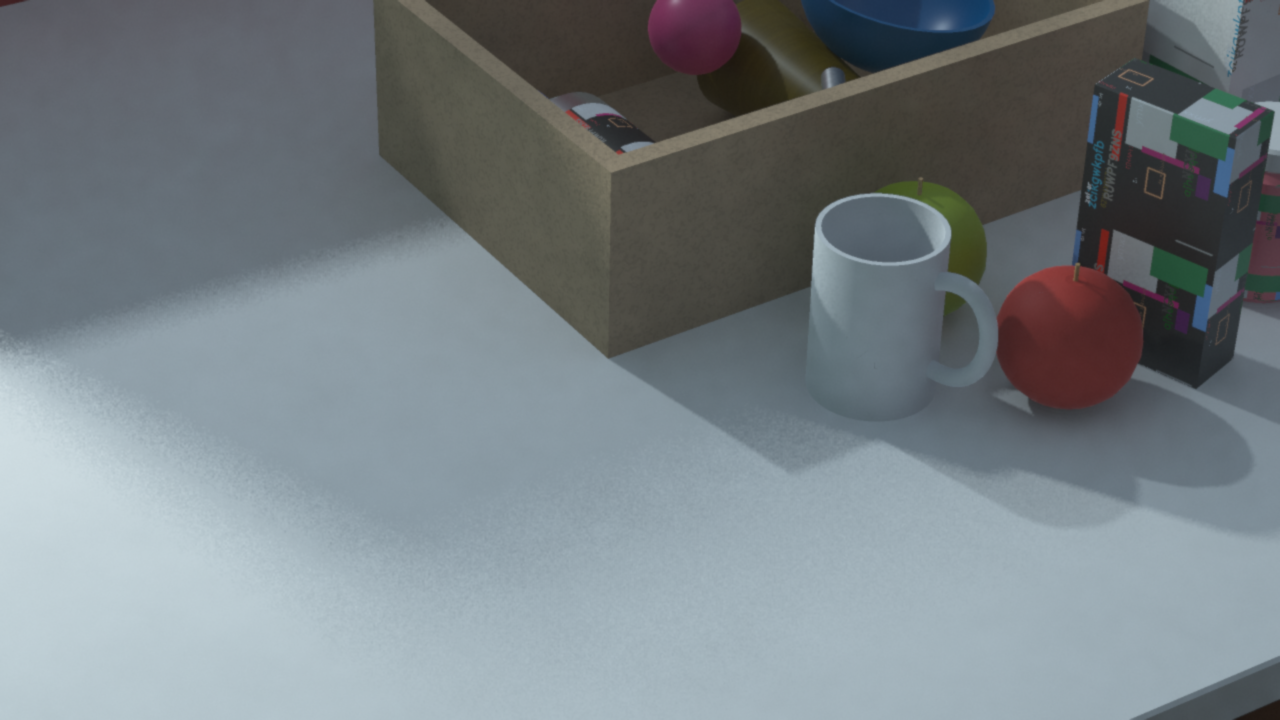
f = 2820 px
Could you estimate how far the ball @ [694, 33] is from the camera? The camera is 1.69m from the ball @ [694, 33].
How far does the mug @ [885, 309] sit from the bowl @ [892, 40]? 0.25m or so.
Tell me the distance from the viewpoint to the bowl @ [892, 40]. Roughly 1.67m from the viewpoint.
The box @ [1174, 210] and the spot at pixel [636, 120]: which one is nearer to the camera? the box @ [1174, 210]
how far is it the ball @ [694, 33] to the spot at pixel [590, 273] 0.21m or so.
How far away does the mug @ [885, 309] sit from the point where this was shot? It's roughly 1.48m from the lens.
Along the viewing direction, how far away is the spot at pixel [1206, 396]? The spot at pixel [1206, 396] sits about 1.54m away.
